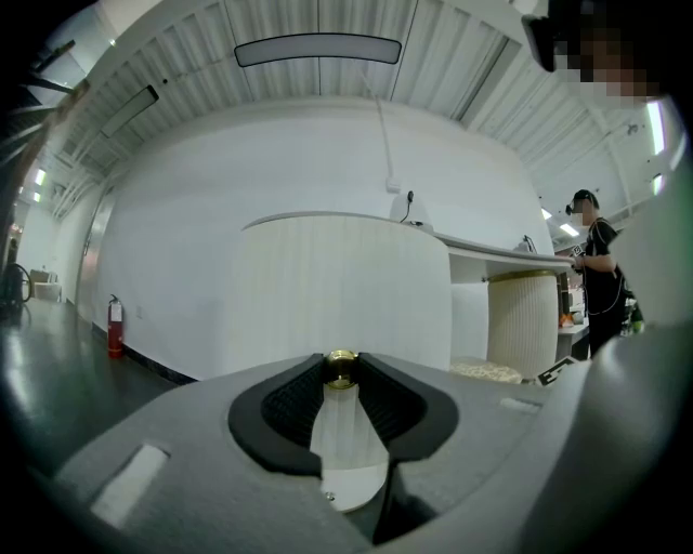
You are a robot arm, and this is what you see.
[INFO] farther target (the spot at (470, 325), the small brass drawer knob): spot at (470, 325)
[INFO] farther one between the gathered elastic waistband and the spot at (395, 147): gathered elastic waistband not visible
